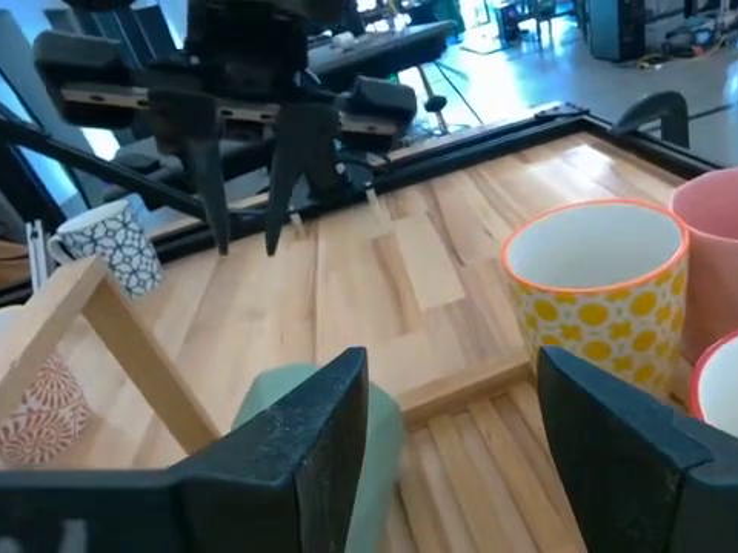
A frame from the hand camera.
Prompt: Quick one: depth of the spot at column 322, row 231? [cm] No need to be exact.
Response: 64 cm.

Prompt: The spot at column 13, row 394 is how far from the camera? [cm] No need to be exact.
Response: 16 cm.

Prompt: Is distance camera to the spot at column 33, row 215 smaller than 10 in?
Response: No.

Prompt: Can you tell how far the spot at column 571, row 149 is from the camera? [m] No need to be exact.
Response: 0.63 m.

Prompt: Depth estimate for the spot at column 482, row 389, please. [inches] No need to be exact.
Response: 12 in.

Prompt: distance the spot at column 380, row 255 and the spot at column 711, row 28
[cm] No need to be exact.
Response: 464 cm.

